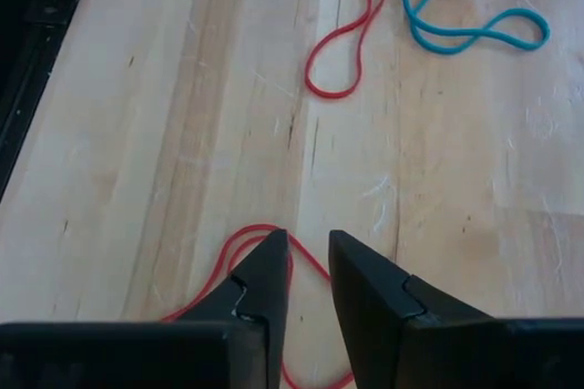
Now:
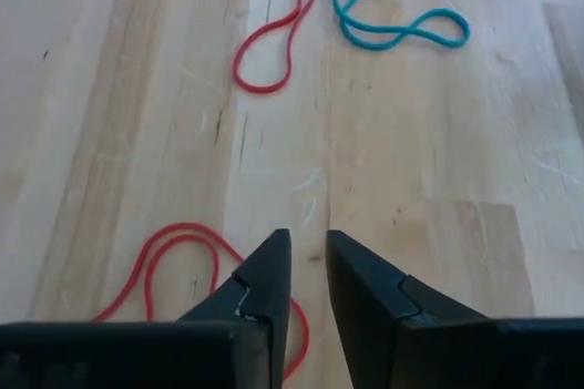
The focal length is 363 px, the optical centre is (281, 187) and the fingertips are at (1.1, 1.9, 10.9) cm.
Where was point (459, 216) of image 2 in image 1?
[532, 226]
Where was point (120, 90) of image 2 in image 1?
[198, 95]
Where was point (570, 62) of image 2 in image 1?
out of view
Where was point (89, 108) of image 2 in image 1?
[171, 112]
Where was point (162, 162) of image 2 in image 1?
[238, 165]
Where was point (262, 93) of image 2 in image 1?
[332, 99]
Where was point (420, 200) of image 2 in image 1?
[491, 208]
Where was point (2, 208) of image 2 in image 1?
[99, 205]
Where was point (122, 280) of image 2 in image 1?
[204, 277]
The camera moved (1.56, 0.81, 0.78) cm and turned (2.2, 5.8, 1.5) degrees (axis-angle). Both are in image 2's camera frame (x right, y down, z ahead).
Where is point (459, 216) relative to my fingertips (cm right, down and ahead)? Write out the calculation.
Same point in image 1: (532, 226)
Lens distortion: small
Corrected for the turn = (532, 226) rotated by (-2.2, -5.8, -1.5) degrees = (483, 232)
Shift in x = 483 - 459 = 24 px
Pixels from centre = 483 - 281 = 202 px
Depth = (focal length * move right - pixels from centre * move ahead) / shift = (363 * 1.56 - 202 * 0.78) / 24 = (566.28 - 157.56) / 24 = 408.72 / 24 = 17.0 cm
Right of the camera = (x - centre x) * depth / focal length = (459 - 281) * 17.0 / 363 = 8.3 cm
Down from the camera = (y - centre y) * depth / focal length = (216 - 187) * 17.0 / 363 = 1.4 cm
From the fingertips = (right, down, depth) - fingertips = (8.3, 1.4, 17.0) - (1.1, 1.9, 10.9) = (7.2, -0.5, 6.1) cm
Would closing now pinch that exact spot? no
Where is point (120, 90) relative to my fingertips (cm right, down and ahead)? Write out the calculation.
Same point in image 1: (198, 95)
Lens distortion: small
Corrected for the turn = (198, 95) rotated by (-2.2, -5.8, -1.5) degrees = (157, 110)
Shift in x = 157 - 120 = 37 px
Pixels from centre = 157 - 281 = -124 px
Depth = (focal length * move right - pixels from centre * move ahead) / shift = (363 * 1.56 - (-124) * 0.78) / 37 = (566.28 - (-96.72)) / 37 = 663 / 37 = 17.9 cm
Right of the camera = (x - centre x) * depth / focal length = (120 - 281) * 17.9 / 363 = -7.9 cm
Down from the camera = (y - centre y) * depth / focal length = (90 - 187) * 17.9 / 363 = -4.8 cm
From the fingertips = (right, down, depth) - fingertips = (-7.9, -4.8, 17.9) - (1.1, 1.9, 10.9) = (-9.0, -6.7, 7.0) cm
Would closing now pinch that exact spot? no
